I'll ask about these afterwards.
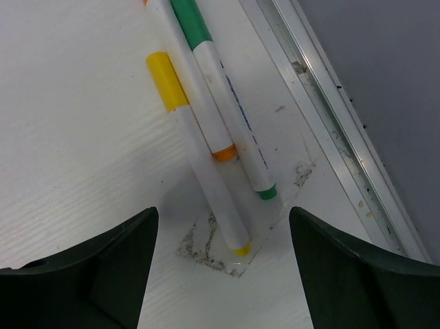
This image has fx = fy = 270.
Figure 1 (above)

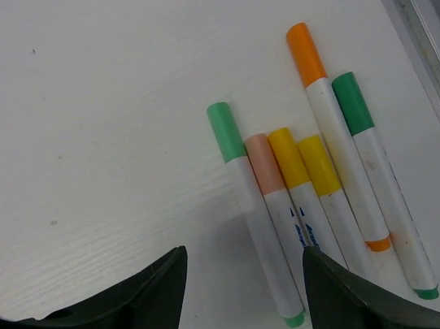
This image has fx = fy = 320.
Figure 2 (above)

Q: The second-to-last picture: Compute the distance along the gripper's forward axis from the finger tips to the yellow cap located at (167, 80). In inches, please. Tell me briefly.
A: 1.8 in along the approach axis.
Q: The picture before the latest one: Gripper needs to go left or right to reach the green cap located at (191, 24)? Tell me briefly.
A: Looks like left.
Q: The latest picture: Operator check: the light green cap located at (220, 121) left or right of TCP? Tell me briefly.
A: Left, I think.
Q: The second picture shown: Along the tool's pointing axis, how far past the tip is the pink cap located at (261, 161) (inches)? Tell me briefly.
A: Estimated 1.4 in.
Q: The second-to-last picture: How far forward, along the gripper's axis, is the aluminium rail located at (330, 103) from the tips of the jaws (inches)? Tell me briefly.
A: 2.4 in more.
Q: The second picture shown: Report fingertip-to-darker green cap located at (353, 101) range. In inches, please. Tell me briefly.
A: 3.4 in from the fingertips.
